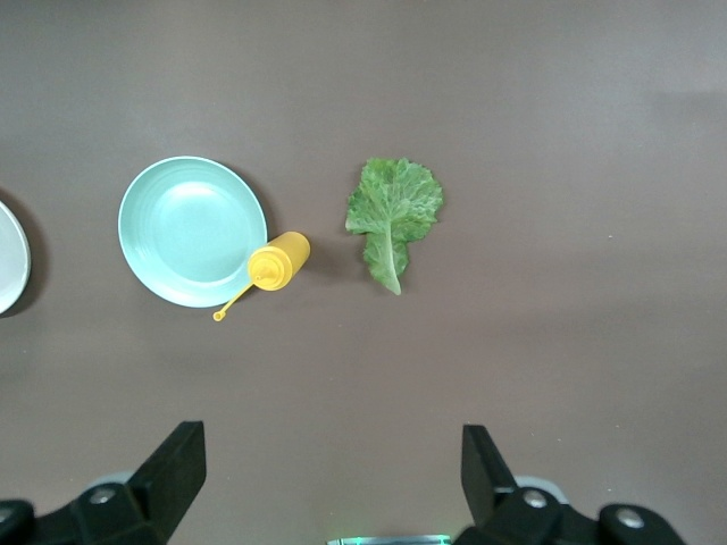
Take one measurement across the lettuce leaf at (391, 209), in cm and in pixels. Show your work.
Actual size ≈ 14.2 cm
Edges: (366, 262), (415, 163)
Size in the image = sqrt((415 - 366)^2 + (262 - 163)^2) = 110 px
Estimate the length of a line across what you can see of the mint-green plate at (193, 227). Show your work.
Actual size ≈ 19.6 cm
Edges: (161, 296), (219, 165)
Size in the image = sqrt((219 - 161)^2 + (296 - 165)^2) = 143 px
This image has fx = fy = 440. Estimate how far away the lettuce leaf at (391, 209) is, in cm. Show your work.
Distance = focal length * actual size / size in the image = 440 * 14.2 / 110 = 56.8 cm
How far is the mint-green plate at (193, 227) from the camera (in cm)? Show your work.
Distance = focal length * actual size / size in the image = 440 * 19.6 / 143 = 60.3 cm
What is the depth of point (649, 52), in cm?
52.6
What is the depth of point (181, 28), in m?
0.542
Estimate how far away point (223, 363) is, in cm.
64.1
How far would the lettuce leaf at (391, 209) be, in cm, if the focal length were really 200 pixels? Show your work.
Distance = focal length * actual size / size in the image = 200 * 14.2 / 110 = 25.8 cm
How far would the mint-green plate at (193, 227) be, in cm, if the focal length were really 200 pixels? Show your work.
Distance = focal length * actual size / size in the image = 200 * 19.6 / 143 = 27.4 cm
